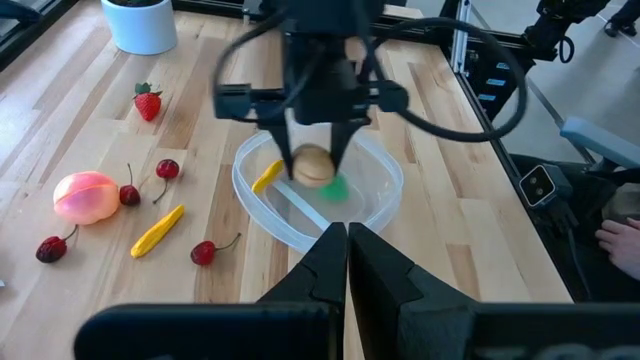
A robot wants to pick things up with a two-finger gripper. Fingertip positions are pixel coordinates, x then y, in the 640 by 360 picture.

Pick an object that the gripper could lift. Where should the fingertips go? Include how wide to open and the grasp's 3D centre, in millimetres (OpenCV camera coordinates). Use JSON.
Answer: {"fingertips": [[180, 263], [226, 248]], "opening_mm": 45, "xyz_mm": [-119, 73, 324]}

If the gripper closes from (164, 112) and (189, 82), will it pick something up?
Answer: No

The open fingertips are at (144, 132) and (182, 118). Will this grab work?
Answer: No

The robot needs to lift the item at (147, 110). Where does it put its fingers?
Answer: [[128, 113], [165, 100]]

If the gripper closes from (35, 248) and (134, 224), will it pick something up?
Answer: No

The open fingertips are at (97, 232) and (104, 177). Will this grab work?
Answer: Yes

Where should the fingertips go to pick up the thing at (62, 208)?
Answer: [[46, 216], [144, 187]]

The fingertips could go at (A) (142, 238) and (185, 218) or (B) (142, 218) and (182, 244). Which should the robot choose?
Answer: B

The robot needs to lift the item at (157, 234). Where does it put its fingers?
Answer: [[148, 224], [173, 240]]

